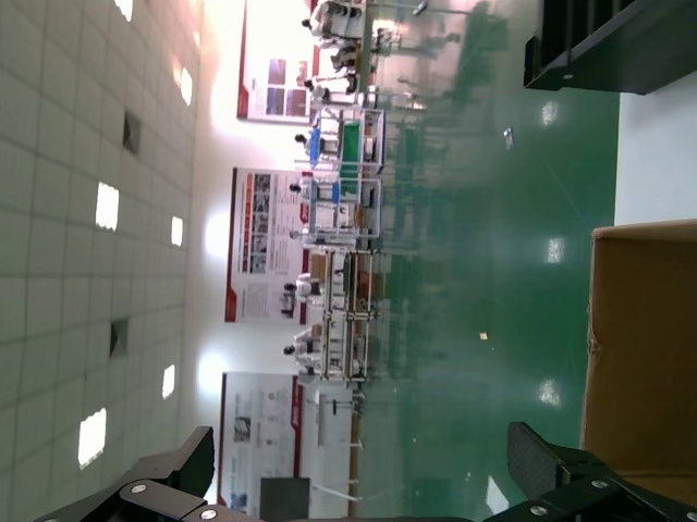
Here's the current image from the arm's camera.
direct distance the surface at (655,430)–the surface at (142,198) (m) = 5.99
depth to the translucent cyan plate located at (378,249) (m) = Not in frame
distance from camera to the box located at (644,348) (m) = 0.40
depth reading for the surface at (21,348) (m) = 3.63
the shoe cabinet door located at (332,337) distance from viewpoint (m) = Shoe cabinet door not found
